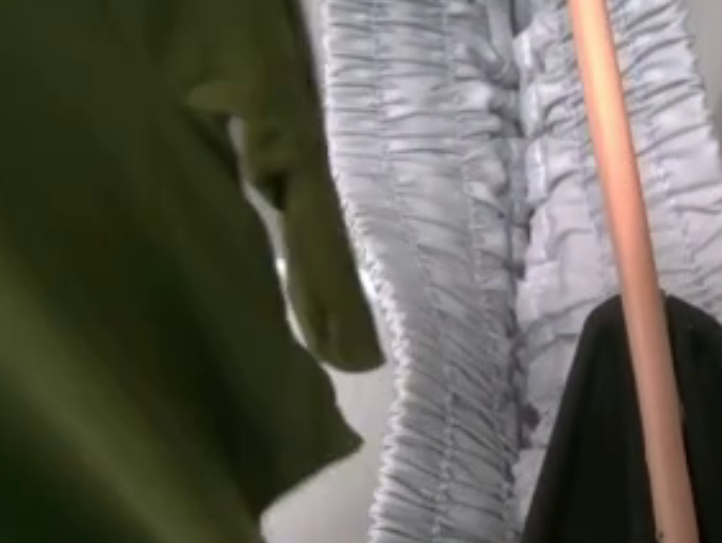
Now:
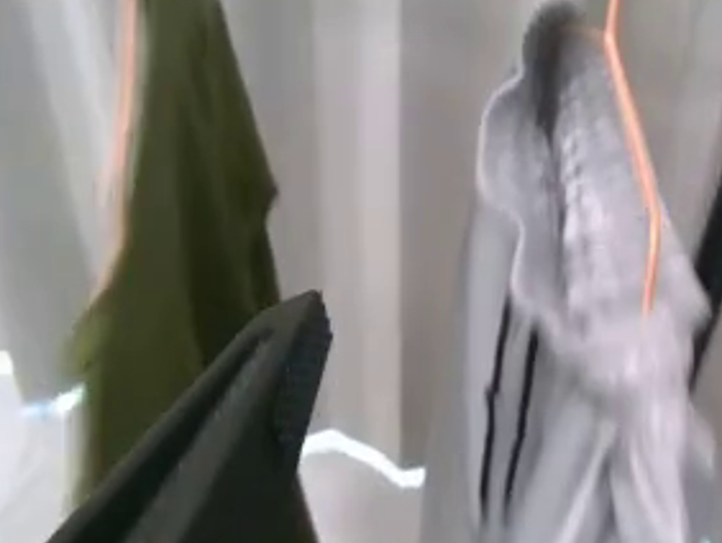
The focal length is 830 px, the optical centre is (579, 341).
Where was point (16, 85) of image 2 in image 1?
out of view
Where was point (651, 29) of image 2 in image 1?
out of view
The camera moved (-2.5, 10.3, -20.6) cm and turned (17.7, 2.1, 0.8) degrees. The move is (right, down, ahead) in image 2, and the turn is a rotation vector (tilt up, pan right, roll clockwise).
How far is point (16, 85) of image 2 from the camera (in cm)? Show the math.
Match in image 1: out of view, so can't triangulate
Estimated depth: about 111.9 cm
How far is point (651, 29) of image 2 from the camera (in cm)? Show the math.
Match in image 1: out of view, so can't triangulate
Estimated depth: about 88.9 cm
